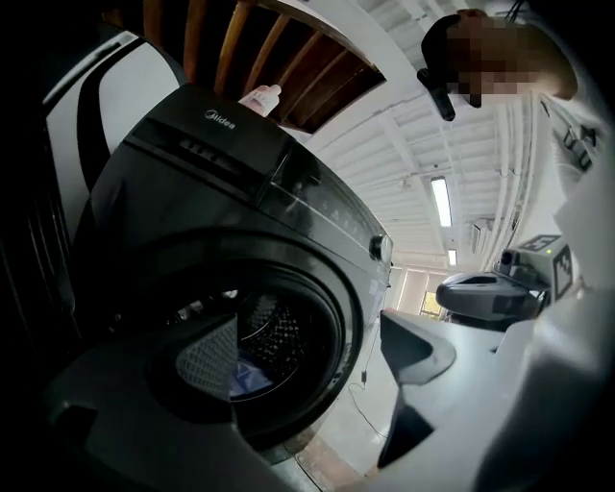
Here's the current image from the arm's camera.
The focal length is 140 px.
d(point (271,153), point (184,195)) (mm) ... 118
depth to point (320,240) (mm) ... 216
point (352,203) → point (320,240) length (mm) ... 107
